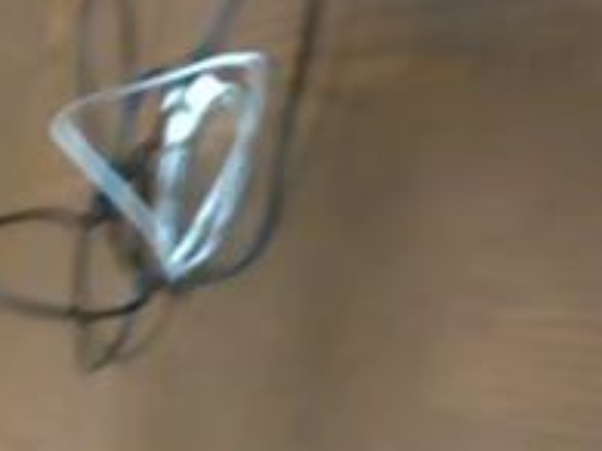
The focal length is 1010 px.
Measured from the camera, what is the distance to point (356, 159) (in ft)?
1.241

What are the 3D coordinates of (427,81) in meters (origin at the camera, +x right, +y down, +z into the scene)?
(0.044, -0.048, 0.345)

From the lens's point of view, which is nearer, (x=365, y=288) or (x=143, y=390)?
(x=365, y=288)

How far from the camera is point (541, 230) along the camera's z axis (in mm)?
269

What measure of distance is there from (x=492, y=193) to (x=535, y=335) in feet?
0.170

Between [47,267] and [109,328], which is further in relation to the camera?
[47,267]

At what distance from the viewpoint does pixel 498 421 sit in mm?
265

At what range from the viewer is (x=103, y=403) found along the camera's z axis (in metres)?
0.589

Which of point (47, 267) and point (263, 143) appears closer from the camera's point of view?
point (263, 143)

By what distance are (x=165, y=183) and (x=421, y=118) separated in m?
0.249

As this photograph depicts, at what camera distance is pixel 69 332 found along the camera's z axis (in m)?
0.682

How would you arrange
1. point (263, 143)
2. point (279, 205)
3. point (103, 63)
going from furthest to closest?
point (103, 63)
point (263, 143)
point (279, 205)

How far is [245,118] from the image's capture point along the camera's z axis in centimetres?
48.8

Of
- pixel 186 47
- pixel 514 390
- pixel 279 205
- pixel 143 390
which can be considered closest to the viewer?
pixel 514 390

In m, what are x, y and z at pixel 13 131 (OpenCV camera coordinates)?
(-0.240, -0.077, 0.928)

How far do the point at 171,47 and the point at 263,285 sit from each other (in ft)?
0.780

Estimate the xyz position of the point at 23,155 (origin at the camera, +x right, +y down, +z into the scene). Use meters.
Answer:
(-0.234, -0.056, 0.931)

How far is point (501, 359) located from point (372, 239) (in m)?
0.094

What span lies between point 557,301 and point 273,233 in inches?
7.50

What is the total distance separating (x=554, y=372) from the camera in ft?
0.822

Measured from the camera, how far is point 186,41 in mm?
593

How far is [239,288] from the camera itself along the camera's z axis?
17.73 inches

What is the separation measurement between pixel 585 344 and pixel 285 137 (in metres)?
0.223
